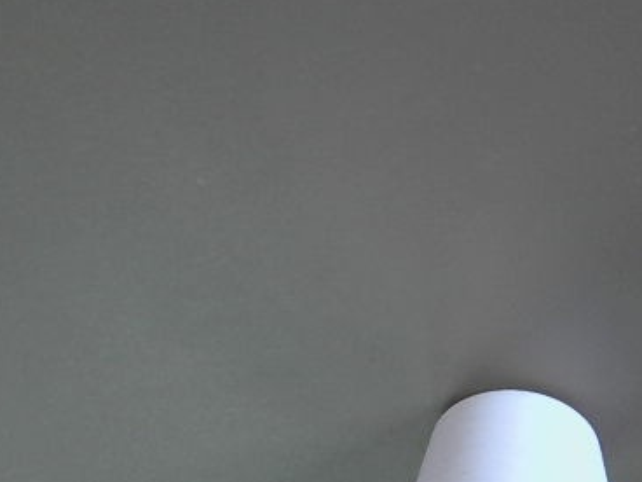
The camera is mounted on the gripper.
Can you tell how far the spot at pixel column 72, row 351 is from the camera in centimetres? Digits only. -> 30.3
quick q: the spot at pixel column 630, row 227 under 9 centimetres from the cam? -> no
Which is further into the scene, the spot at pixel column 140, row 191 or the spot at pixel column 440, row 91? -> spot at pixel column 140, row 191
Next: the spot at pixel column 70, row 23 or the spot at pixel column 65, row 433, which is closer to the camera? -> spot at pixel column 70, row 23
